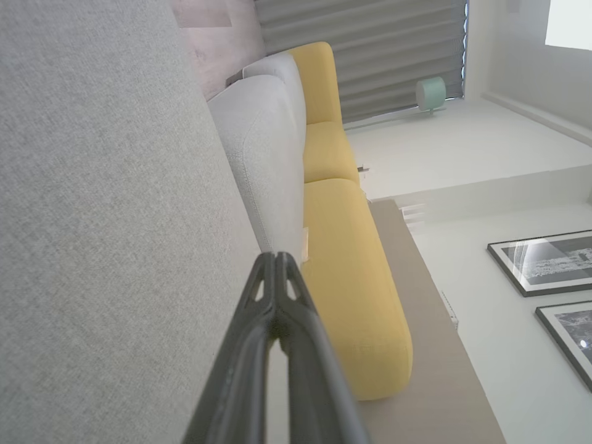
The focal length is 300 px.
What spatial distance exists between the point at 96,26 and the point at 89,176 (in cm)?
10.6

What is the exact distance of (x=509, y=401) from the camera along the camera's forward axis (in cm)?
113.7

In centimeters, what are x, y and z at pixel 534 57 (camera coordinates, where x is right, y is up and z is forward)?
(207.3, 143.5, 272.7)

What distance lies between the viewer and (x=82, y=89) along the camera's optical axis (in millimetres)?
163

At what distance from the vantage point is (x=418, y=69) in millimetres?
3451

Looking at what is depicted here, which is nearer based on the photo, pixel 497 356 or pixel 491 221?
pixel 497 356

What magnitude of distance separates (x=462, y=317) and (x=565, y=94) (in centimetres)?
218.8

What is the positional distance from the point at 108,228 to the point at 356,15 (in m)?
3.765

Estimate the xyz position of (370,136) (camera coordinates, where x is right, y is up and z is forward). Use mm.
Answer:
(753, 873, 3185)

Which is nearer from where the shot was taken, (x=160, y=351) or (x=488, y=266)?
(x=160, y=351)

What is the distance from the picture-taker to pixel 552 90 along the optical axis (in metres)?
2.582

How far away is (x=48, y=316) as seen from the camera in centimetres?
12.4

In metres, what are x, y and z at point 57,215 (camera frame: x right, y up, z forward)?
(-0.115, 0.003, 0.135)

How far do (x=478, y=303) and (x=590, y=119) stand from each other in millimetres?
1831

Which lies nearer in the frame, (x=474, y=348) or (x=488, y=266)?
(x=474, y=348)

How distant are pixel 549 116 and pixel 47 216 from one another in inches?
133.84

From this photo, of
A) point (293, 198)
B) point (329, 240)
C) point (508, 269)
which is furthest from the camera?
point (508, 269)

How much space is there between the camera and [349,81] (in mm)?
3522

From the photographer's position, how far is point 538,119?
8.659 feet

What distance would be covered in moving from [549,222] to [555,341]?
958mm

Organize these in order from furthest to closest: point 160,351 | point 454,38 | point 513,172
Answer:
1. point 454,38
2. point 513,172
3. point 160,351

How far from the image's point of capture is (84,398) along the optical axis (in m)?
0.134

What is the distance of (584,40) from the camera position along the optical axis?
2.237 m
